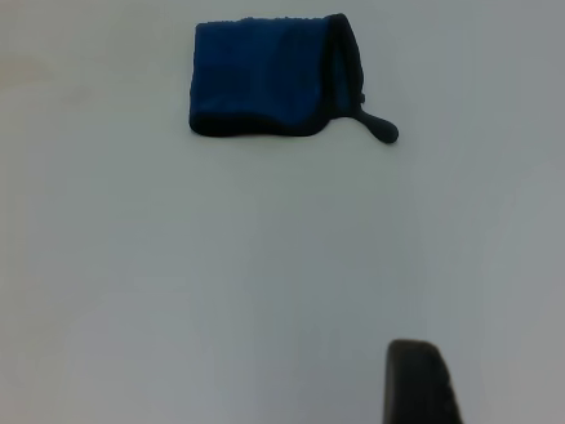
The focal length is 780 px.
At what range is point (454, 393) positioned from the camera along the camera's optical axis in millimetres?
468

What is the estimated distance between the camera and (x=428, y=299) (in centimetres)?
49.7

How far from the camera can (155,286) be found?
50.1 centimetres

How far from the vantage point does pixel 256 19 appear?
594 mm

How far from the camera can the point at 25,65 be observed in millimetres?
598

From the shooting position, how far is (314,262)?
510 millimetres

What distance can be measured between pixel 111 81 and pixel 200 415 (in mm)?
265

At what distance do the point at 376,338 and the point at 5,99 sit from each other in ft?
1.059

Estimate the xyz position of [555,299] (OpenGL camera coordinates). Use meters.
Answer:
(0.169, -0.054, -0.497)

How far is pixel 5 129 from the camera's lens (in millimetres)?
566

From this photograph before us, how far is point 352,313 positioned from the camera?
491 millimetres

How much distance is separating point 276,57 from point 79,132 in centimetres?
15.4

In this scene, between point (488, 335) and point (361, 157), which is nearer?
point (488, 335)

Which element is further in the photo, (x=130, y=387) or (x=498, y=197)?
(x=498, y=197)

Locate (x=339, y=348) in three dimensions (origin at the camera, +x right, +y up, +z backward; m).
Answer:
(0.035, -0.083, -0.480)

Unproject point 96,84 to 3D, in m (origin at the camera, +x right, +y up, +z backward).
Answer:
(-0.141, 0.097, -0.587)

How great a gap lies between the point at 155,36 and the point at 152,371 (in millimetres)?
274

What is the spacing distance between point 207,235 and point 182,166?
59mm

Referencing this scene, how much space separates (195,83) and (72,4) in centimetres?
14.4

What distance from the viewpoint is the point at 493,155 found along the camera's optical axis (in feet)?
1.814
